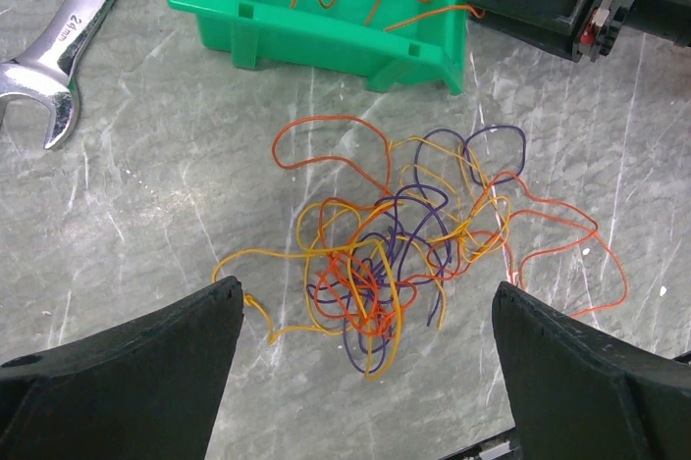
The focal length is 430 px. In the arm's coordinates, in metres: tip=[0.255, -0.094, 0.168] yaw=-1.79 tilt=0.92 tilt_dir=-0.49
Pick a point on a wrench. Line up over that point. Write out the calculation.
Wrench: at (34, 76)
Spot straight below the gripper: (302, 260)
Offset right in the picture ≈ -0.152 m
Offset up in the picture ≈ 0.106 m
Picture right, in the arm's axes = (cos(yaw), sin(yaw)) = (cos(-1.79), sin(-1.79)) = (-0.217, -0.976)
Picture up, in the arm's axes = (-sin(yaw), cos(yaw)) = (0.976, -0.217)
Move = offset right × picture right + offset up × picture up = -0.152 × (-0.217, -0.976) + 0.106 × (0.976, -0.217) = (0.136, 0.125) m
Goal = tip + move = (0.255, -0.094) + (0.136, 0.125) = (0.391, 0.031) m
Distance to move = √(0.136² + 0.125²) = 0.185 m
Lined up before the move (within 0.02 m)? 0.185 ≥ 0.02, so no
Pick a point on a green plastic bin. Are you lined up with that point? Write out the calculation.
Green plastic bin: at (306, 34)
Spot straight below the gripper: (302, 260)
Offset right in the picture ≈ -0.010 m
Offset up in the picture ≈ 0.120 m
Picture right, in the arm's axes = (cos(yaw), sin(yaw)) = (cos(-1.79), sin(-1.79)) = (-0.217, -0.976)
Picture up, in the arm's axes = (-sin(yaw), cos(yaw)) = (0.976, -0.217)
Move = offset right × picture right + offset up × picture up = -0.010 × (-0.217, -0.976) + 0.120 × (0.976, -0.217) = (0.119, -0.016) m
Goal = tip + move = (0.255, -0.094) + (0.119, -0.016) = (0.374, -0.110) m
Distance to move = √(0.119² + (-0.016)²) = 0.120 m
Lined up (within 0.02 m)? 0.120 ≥ 0.02, so no
